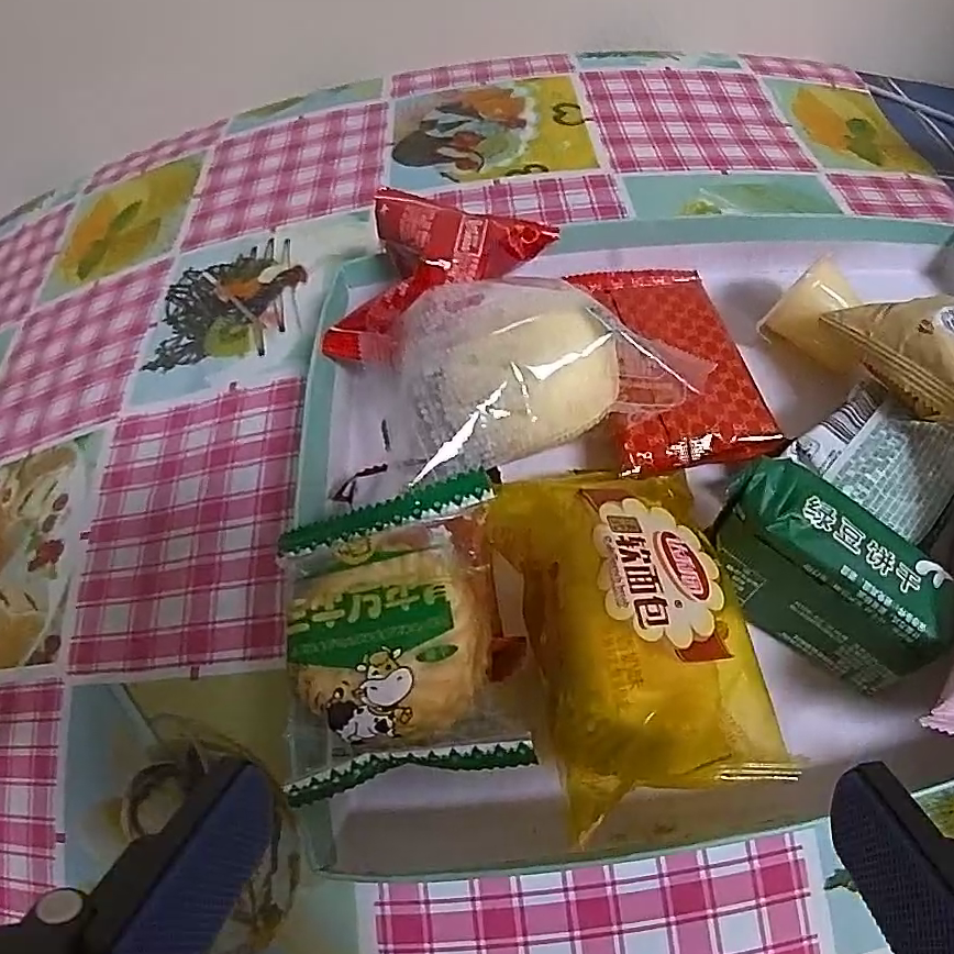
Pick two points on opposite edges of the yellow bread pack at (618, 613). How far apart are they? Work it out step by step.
Actual span ≈ 8.4 cm
Edge pixels: (570, 472), (678, 790)
Span in pixels = √((678 − 570)² + (790 − 472)²) = 336 px
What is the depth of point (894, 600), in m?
0.157
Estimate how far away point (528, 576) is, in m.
0.179
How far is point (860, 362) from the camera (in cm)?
21.4
